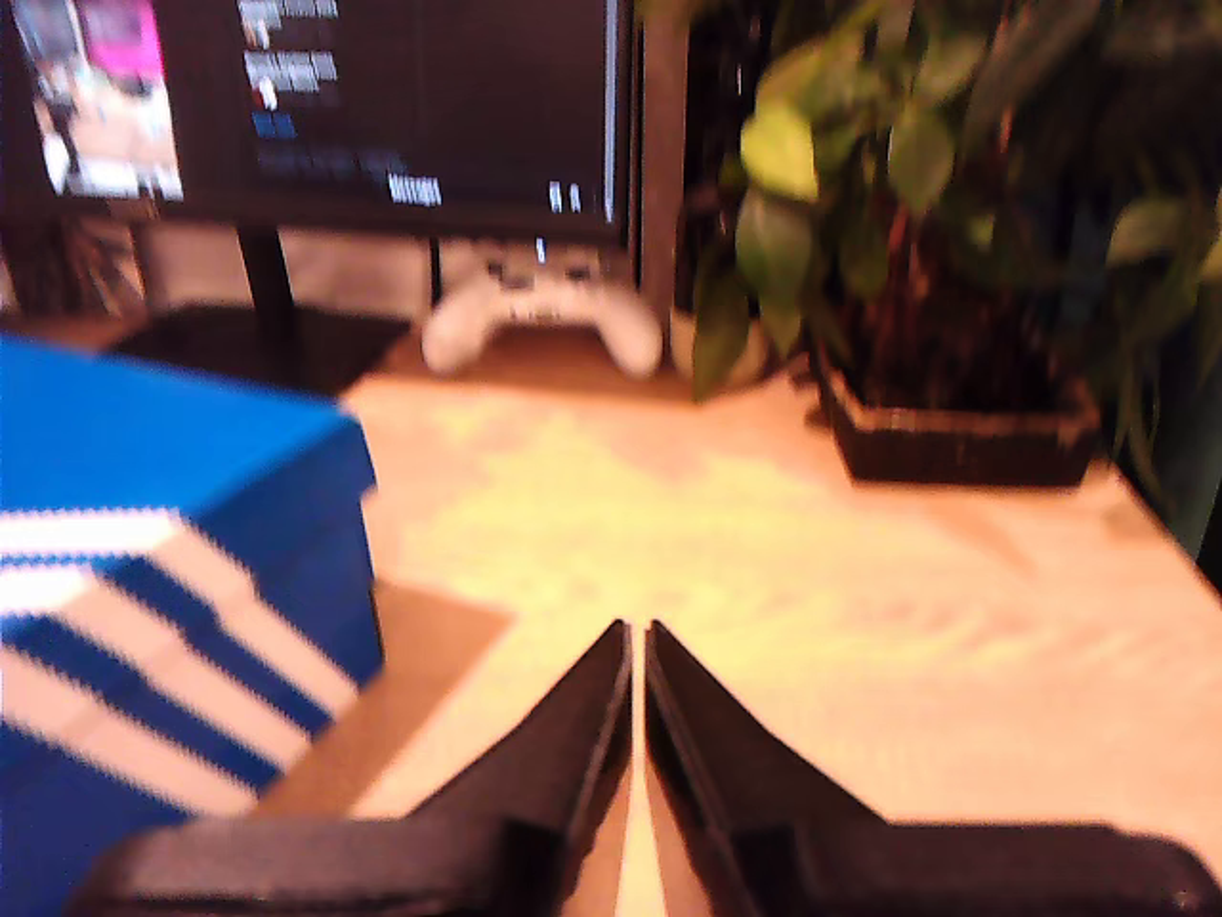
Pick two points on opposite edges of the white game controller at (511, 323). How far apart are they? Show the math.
Actual span ≈ 15.4 cm
Edges: (426, 322), (659, 327)
Apparent span = √((659 - 426)² + (327 - 322)²) = 233 px
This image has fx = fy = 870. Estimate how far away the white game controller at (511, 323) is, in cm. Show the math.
Distance = focal length × actual span / apparent span = 870 × 15.4 / 233 = 57.5 cm
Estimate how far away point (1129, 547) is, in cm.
40.4
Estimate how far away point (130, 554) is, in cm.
21.2
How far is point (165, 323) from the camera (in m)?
0.629
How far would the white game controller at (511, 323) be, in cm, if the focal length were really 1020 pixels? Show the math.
Distance = focal length × actual span / apparent span = 1020 × 15.4 / 233 = 67.4 cm
